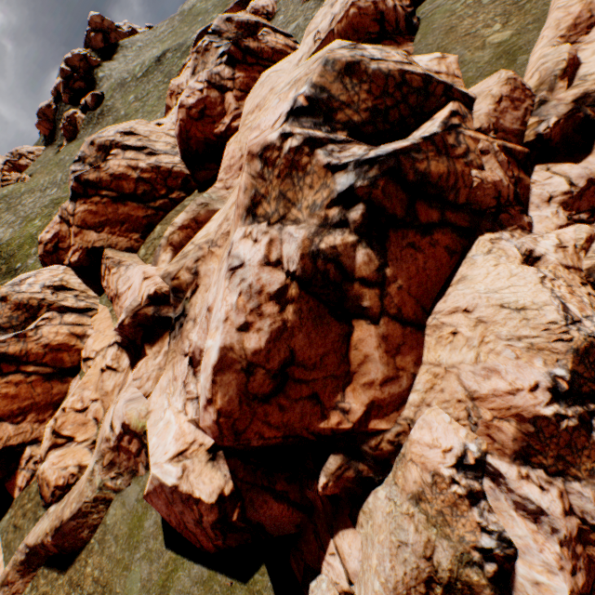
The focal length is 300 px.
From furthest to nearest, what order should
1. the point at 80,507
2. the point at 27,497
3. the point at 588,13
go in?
the point at 27,497
the point at 80,507
the point at 588,13

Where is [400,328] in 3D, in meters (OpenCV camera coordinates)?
(2.88, 0.87, 8.33)

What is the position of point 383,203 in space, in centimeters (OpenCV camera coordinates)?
(243, -267, 841)

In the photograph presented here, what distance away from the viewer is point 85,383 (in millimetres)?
19344

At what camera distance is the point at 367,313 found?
8.34 m

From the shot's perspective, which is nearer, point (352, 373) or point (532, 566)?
point (532, 566)

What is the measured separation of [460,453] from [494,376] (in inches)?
75.3

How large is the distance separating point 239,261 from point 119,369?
14322 millimetres

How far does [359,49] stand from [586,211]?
939 centimetres

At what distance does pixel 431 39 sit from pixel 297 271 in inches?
741

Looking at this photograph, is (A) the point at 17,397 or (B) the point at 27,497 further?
(A) the point at 17,397

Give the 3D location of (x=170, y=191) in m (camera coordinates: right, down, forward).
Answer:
(-11.14, -9.34, 26.11)

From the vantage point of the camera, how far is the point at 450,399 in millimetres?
7387

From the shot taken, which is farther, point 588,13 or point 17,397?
point 17,397

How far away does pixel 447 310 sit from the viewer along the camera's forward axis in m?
8.00

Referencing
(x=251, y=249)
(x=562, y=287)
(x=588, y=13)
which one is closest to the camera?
(x=562, y=287)

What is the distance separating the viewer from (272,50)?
86.0 ft

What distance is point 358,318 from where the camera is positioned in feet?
27.9

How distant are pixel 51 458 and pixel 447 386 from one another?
21.3 m

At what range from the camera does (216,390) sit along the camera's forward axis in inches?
323

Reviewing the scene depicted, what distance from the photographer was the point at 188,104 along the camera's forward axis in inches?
974

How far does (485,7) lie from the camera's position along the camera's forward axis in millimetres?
16547

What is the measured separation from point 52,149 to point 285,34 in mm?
61375
